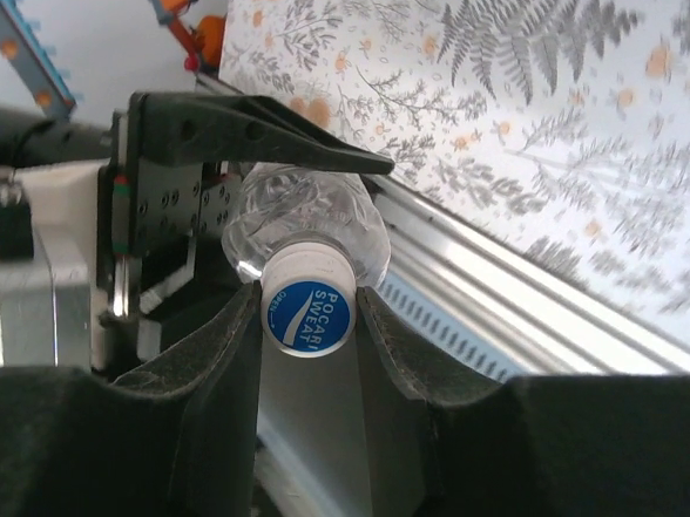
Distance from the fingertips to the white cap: 2 cm.
